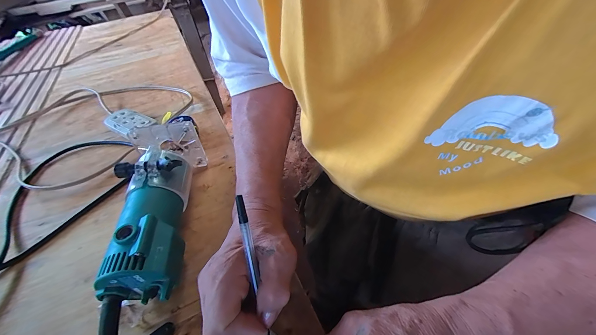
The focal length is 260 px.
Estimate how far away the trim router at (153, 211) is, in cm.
32.5
